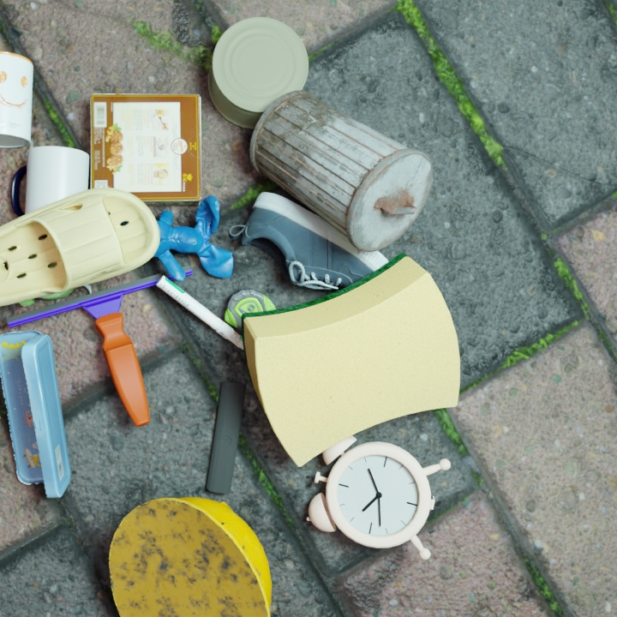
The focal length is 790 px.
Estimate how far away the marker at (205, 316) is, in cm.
103.9
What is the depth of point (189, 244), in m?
0.99
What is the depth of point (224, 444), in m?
1.04
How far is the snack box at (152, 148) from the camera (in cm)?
104.3
